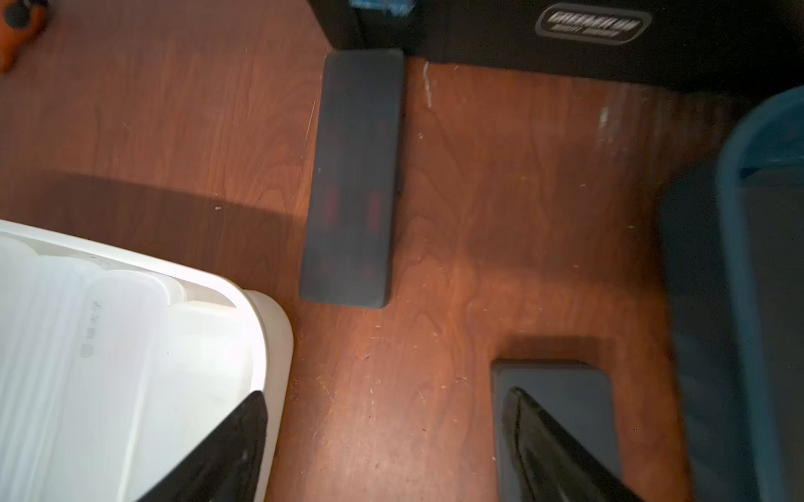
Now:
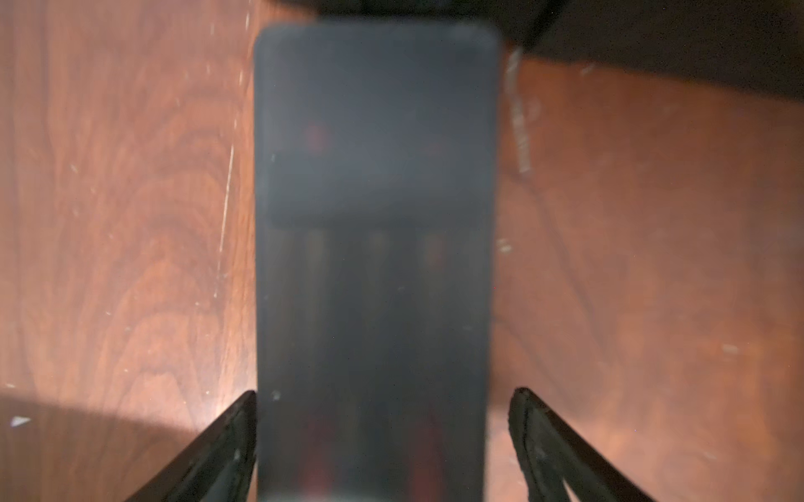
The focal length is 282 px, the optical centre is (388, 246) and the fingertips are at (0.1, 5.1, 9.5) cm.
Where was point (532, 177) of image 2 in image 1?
[432, 108]
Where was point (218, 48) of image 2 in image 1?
[313, 66]
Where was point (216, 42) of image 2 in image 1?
[313, 64]
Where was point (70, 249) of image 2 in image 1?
[248, 140]
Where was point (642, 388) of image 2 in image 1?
[482, 197]
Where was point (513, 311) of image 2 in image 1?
[422, 162]
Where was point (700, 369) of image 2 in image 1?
[510, 188]
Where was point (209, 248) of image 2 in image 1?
[301, 139]
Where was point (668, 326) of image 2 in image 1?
[493, 169]
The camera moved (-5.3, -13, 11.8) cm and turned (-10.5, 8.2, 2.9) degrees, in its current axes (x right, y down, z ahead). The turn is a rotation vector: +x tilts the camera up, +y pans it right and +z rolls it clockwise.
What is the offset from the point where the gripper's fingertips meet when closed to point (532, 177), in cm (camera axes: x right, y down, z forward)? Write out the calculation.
In image 1: (432, 108)
Lens distortion: small
With the camera's turn undone = (432, 108) rotated by (10.5, -8.2, -2.9) degrees = (385, 37)
Disparity in x = 385 - 532 = -147 px
Pixels from centre = 385 - 388 = -3 px
Depth = (focal length * move right - pixels from centre * move ahead) / disparity = (282 * (-5.3) - (-3) * 11.8) / (-147) = (-1494.6 - (-35.4)) / (-147) = -1459.2 / (-147) = 9.9 cm
Right of the camera = (x - centre x) * depth / focal length = (532 - 388) * 9.9 / 282 = 5.1 cm
Down from the camera = (y - centre y) * depth / focal length = (177 - 246) * 9.9 / 282 = -2.4 cm
Offset = (right, down, depth) - fingertips = (5.1, -2.4, 9.9) - (0.1, 5.1, 9.5) = (5.0, -7.5, 0.4) cm
Would closing now pinch that exact spot? no
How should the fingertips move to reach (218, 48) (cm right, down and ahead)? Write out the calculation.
In image 1: (313, 66)
Lens distortion: small, but non-square pixels can throw off triangulation
Estimated depth ~ 9.8 cm
Right of the camera ~ -5.9 cm
Down from the camera ~ -6.5 cm
Offset = (right, down, depth) - fingertips = (-5.9, -6.5, 9.8) - (0.1, 5.1, 9.5) = (-6.0, -11.6, 0.3) cm
Would closing now pinch that exact spot? no
